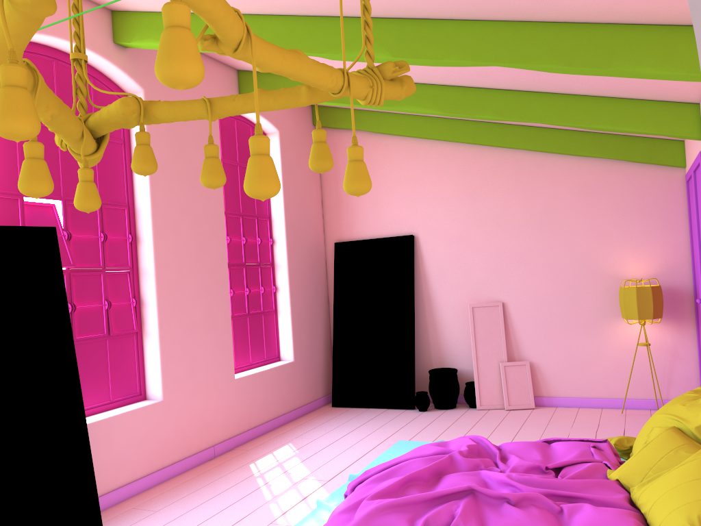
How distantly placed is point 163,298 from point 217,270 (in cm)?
85

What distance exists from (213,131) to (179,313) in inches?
78.1

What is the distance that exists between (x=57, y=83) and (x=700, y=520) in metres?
5.26

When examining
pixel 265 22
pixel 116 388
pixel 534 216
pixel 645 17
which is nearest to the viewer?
pixel 645 17

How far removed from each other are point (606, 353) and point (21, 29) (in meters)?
6.85

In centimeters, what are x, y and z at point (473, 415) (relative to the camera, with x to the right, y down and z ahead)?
(144, 170, 709)

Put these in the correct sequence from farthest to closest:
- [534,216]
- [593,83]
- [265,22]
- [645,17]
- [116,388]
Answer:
[534,216]
[116,388]
[593,83]
[265,22]
[645,17]

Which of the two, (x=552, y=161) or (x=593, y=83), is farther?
(x=552, y=161)

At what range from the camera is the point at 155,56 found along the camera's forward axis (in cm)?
567

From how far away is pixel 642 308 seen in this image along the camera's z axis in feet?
20.9

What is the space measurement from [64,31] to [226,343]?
323cm

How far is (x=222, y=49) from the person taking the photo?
1.68 meters

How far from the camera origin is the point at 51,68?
16.1ft

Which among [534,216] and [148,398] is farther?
[534,216]

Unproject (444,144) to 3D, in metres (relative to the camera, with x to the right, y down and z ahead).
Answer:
(1.21, -1.61, 7.78)

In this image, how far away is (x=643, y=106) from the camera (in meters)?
5.13

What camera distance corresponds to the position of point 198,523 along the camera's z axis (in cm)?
439

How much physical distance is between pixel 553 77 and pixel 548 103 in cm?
54

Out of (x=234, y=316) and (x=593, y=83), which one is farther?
(x=234, y=316)

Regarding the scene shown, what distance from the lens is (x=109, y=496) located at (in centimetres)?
484

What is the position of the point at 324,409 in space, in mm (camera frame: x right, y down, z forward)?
(-334, 1820, 7903)

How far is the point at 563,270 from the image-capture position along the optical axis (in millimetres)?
7197

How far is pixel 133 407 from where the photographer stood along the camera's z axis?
17.2 feet
